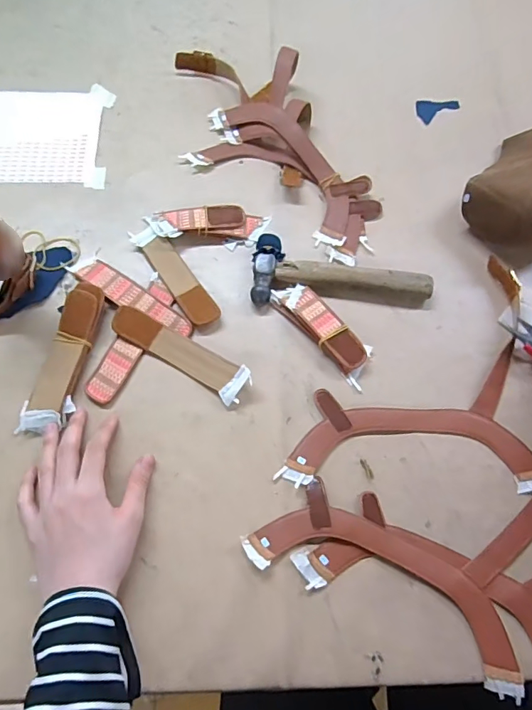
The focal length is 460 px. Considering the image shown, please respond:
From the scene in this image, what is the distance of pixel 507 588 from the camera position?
1.260 feet

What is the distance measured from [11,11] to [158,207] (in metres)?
0.388

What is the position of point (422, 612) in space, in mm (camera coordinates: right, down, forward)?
(128, 211, 379)

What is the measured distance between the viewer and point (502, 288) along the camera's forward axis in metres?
0.494

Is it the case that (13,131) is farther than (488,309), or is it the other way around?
(13,131)

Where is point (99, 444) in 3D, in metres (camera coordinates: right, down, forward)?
(-0.145, 0.079, 0.405)

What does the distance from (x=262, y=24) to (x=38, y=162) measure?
0.369 meters

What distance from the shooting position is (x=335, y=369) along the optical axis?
45.8 centimetres

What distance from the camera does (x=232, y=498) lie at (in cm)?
41.5

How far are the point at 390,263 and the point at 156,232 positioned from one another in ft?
0.847

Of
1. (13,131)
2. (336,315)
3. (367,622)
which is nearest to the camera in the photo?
(367,622)

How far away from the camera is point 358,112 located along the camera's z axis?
594 millimetres

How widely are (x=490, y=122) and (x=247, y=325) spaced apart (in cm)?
41.8

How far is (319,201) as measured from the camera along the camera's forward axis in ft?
1.751

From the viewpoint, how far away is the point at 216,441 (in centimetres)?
43.5

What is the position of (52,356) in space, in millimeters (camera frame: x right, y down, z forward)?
(-206, 1, 447)

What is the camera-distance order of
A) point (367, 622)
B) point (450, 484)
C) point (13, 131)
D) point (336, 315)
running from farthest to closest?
point (13, 131) > point (336, 315) > point (450, 484) > point (367, 622)

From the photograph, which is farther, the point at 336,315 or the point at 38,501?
the point at 336,315

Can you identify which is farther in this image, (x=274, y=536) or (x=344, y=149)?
(x=344, y=149)

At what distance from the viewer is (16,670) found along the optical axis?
1.159 feet

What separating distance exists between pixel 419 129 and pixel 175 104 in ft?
1.017

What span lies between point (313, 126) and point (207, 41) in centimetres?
21.1

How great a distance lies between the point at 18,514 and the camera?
390 millimetres
